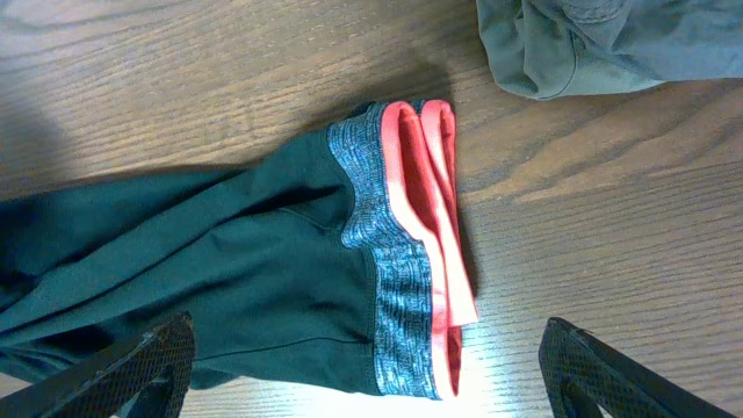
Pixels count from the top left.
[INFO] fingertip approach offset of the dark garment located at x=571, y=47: 5.5 inches.
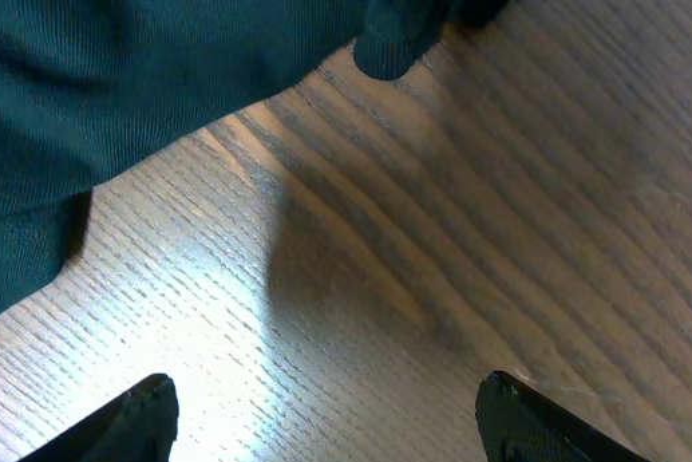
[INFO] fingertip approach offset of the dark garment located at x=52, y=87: 2.1 inches.
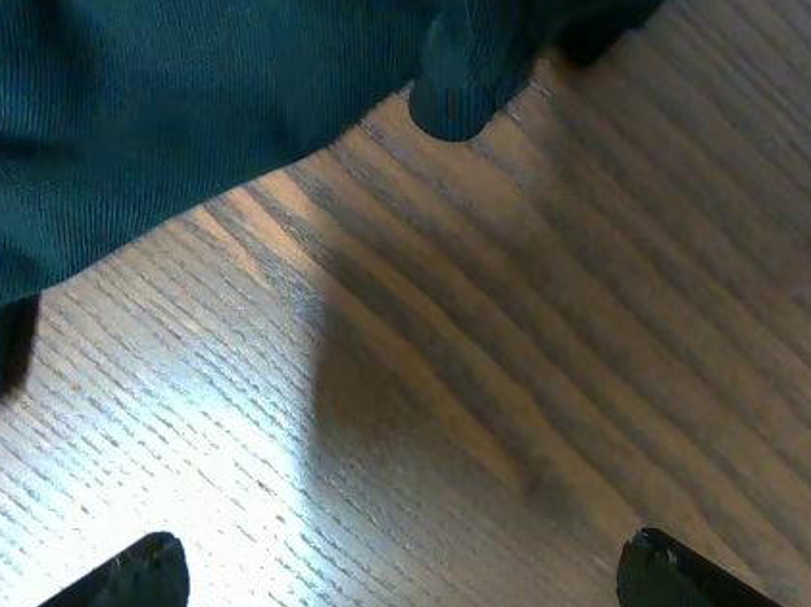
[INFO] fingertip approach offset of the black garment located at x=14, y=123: 2.2 inches.
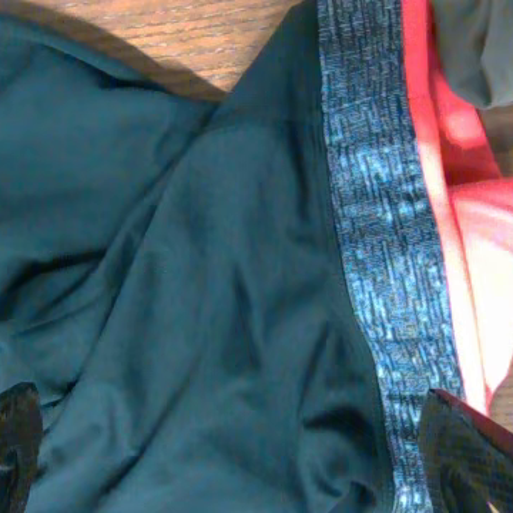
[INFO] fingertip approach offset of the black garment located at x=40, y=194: 7.0 inches.
